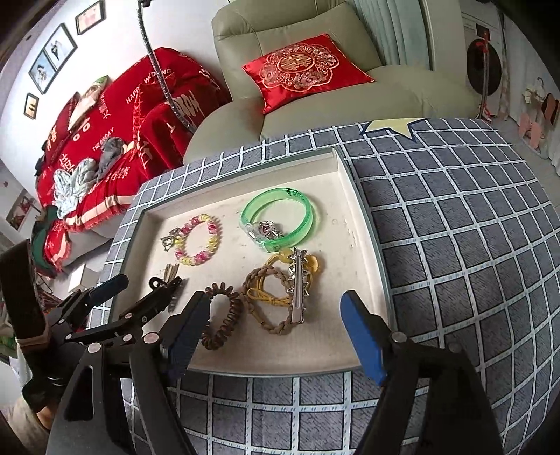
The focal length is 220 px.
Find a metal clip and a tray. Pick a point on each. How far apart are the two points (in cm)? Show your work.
Metal clip: pixel (298, 291), depth ≈ 16.1 cm
Tray: pixel (341, 239), depth ≈ 19.1 cm
Offset in the image plane ≈ 5.9 cm
Depth offset = 19.1 − 16.1 = 3.0 cm
Straight-line distance = √(offset in the image plane² + depth offset²) = √(5.9² + 3.0²) = 6.6 cm
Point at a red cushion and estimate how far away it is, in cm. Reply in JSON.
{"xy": [312, 65], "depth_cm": 57.5}
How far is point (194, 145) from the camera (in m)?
0.58
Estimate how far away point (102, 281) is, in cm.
28.6
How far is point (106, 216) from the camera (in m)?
0.95
